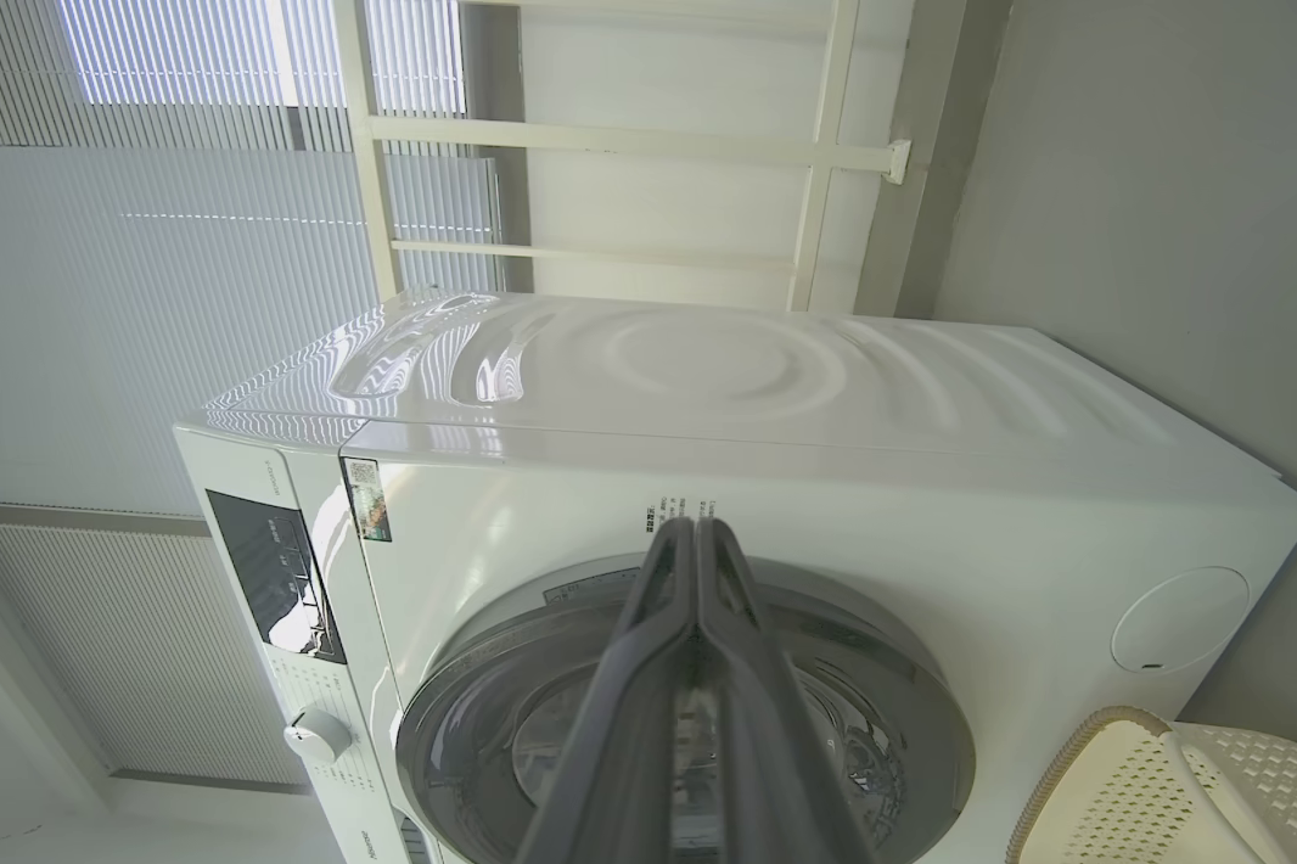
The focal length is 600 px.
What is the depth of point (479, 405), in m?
0.43
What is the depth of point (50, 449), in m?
1.33
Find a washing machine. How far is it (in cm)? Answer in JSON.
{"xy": [1015, 539], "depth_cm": 39.0}
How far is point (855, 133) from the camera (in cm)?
103.2
